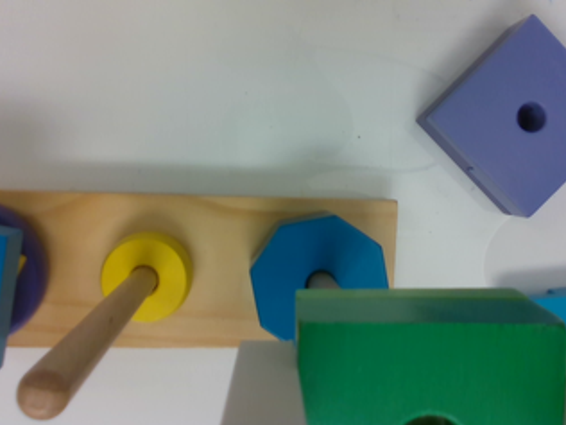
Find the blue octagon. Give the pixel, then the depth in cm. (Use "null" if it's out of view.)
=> (292, 275), 28 centimetres
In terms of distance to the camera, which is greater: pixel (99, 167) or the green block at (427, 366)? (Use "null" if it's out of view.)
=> pixel (99, 167)
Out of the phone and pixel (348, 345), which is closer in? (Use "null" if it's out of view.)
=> null
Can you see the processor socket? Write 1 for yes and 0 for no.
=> 0
